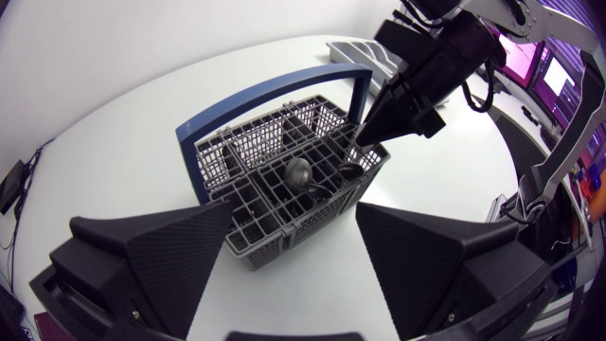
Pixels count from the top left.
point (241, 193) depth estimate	21.5cm
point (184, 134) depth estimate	14.1cm
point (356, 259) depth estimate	28.2cm
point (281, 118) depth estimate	28.9cm
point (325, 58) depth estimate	67.1cm
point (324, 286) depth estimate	25.5cm
